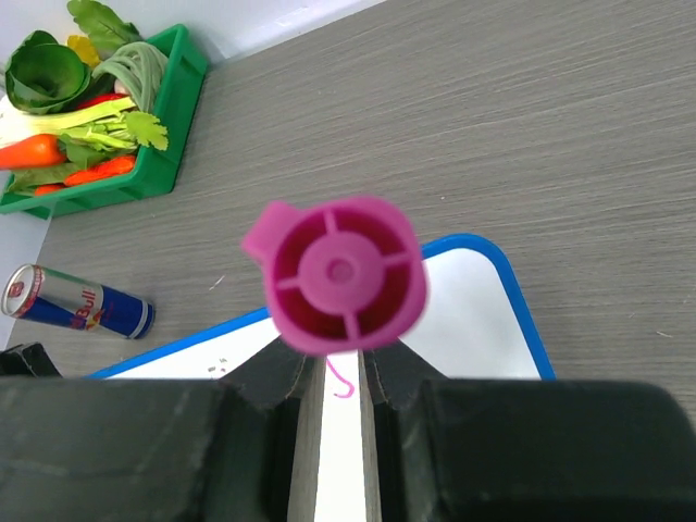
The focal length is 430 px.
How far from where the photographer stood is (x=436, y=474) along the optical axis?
3.6 centimetres

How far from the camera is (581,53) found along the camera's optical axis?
34.1 centimetres

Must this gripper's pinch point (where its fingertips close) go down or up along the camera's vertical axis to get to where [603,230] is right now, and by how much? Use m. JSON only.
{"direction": "up", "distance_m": 0.039}

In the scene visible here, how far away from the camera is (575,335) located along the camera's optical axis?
279 millimetres

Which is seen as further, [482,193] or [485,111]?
[485,111]

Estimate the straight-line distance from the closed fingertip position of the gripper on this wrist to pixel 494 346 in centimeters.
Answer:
7.9

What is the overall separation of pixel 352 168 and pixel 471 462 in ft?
1.320

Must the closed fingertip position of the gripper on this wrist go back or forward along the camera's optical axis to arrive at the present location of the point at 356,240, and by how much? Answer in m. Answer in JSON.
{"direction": "back", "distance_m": 0.105}

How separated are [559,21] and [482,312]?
1.024ft

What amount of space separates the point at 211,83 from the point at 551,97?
0.454 m

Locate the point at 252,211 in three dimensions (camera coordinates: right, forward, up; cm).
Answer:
(-10.6, 46.8, 5.4)

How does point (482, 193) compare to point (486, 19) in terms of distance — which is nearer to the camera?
point (482, 193)

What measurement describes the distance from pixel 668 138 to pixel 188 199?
1.597 feet

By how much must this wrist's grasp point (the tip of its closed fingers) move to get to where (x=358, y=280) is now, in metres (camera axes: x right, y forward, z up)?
(0.004, -0.105, 0.016)

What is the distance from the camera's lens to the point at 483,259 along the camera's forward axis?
0.178 m

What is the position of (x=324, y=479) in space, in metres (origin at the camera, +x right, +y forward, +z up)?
(-0.014, 0.240, -0.124)

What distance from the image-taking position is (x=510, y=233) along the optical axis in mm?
322

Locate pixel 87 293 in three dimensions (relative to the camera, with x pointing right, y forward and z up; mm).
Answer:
(-264, 425, -33)

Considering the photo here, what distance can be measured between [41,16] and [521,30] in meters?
0.649

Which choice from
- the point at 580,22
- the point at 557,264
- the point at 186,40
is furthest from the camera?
the point at 186,40

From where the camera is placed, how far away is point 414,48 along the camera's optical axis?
0.430 meters

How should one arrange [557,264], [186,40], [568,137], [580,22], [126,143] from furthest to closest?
[186,40] > [126,143] > [580,22] > [568,137] > [557,264]

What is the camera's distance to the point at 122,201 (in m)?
0.602

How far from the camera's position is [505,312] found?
18.1 centimetres

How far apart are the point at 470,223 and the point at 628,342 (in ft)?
0.446

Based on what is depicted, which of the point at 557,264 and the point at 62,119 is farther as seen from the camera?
the point at 62,119

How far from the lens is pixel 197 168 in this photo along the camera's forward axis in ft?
1.791
